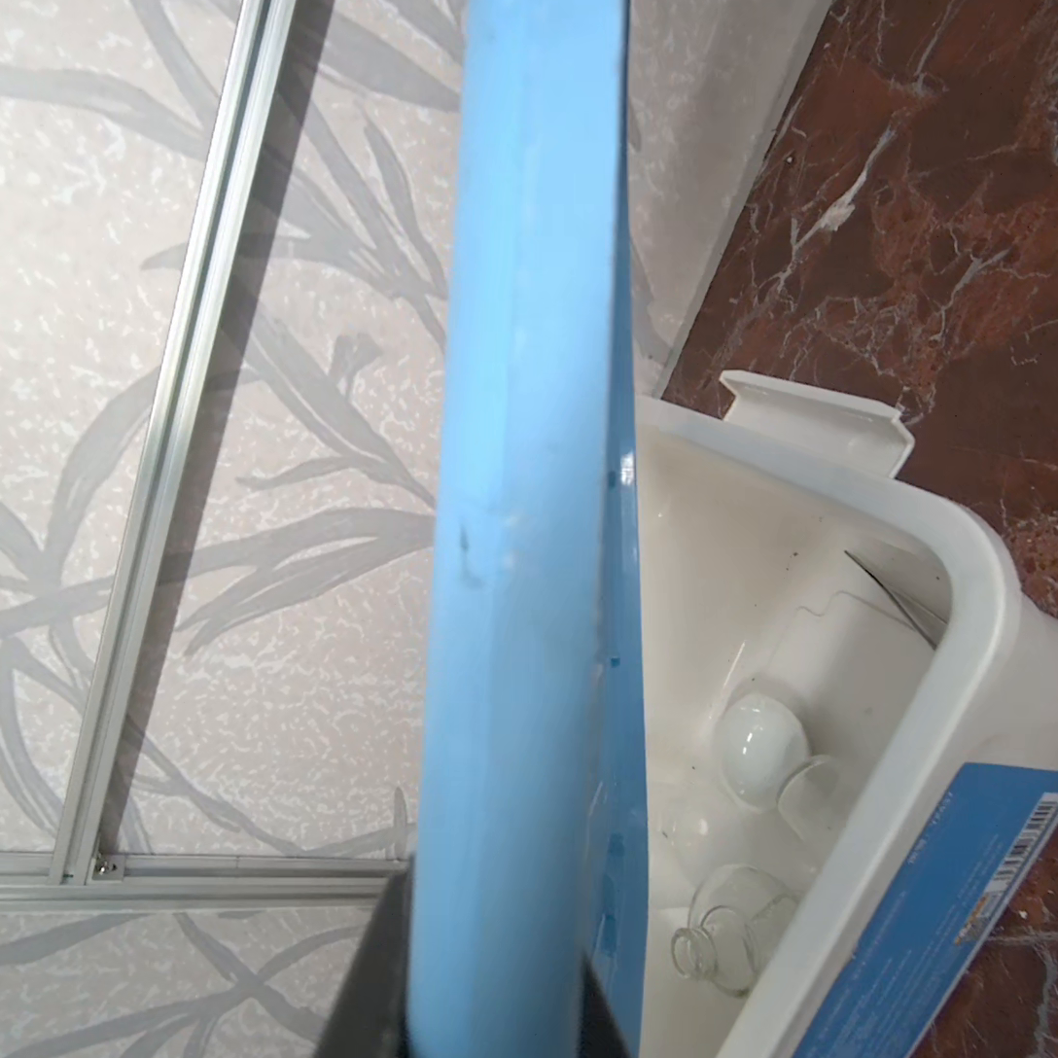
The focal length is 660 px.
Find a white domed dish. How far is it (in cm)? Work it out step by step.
Location: (759, 751)
Edge pixels: (725, 781), (787, 709)
Apparent span = sqrt((787 - 725)^2 + (781 - 709)^2) = 95 px
True span ≈ 6.2 cm
Depth = focal length * true span / apparent span = 660 * 6.2 / 95 = 43.1 cm
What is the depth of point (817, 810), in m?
0.382
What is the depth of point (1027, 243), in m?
0.347
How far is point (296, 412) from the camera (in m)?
0.536
